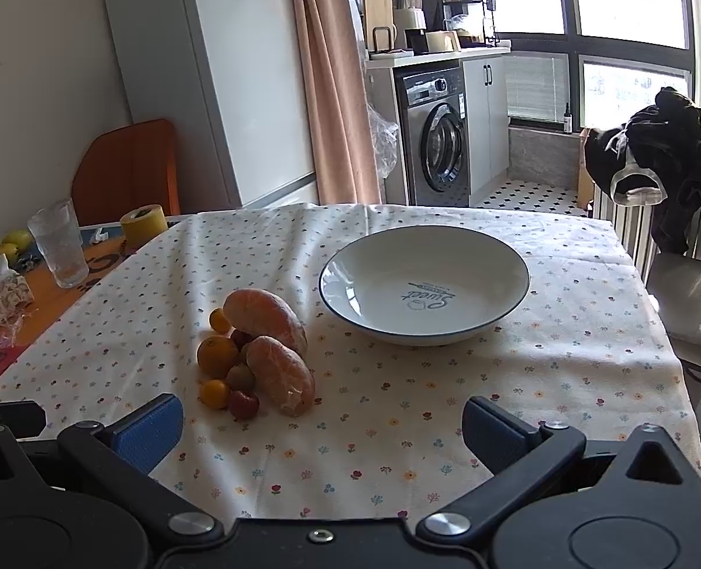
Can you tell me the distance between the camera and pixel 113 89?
4.161ft

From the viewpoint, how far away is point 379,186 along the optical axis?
5.286 feet

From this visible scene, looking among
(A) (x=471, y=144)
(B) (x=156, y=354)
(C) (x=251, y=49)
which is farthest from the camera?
(A) (x=471, y=144)

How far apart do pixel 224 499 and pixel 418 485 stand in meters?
0.130

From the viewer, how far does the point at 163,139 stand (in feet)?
3.864

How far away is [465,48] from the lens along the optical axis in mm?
2133

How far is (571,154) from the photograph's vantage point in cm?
241.5

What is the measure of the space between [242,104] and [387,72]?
73.2 cm

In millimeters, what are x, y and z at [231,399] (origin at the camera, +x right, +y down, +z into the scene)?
(-93, 91, 327)

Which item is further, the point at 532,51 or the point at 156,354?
the point at 532,51

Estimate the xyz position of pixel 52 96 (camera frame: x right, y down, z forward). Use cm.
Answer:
(-97.7, -63.7, 110.2)

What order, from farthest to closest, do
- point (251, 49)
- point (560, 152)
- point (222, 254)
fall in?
point (560, 152)
point (251, 49)
point (222, 254)

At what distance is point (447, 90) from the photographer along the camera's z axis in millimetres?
1925

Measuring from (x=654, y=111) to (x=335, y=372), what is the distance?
4.001 ft

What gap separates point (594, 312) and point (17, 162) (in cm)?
153.2

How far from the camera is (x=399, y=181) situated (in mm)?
1796

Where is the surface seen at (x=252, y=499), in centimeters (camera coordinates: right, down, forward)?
(-6.5, 14.6, 26.5)

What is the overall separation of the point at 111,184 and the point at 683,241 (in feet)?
5.766

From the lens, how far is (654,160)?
94.2cm

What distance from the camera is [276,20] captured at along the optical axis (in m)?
1.133

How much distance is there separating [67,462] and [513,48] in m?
3.047

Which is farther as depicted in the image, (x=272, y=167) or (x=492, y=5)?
(x=492, y=5)

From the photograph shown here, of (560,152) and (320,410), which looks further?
(560,152)
